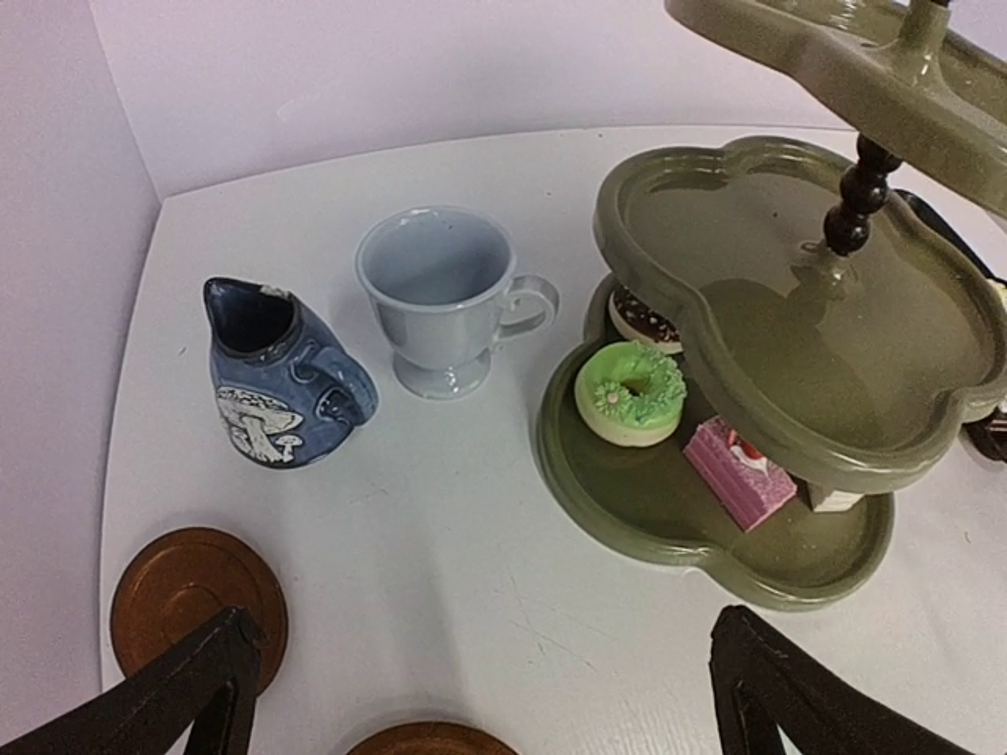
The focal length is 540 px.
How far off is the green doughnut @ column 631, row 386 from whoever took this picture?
32.4 cm.
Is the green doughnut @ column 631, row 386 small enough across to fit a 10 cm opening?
yes
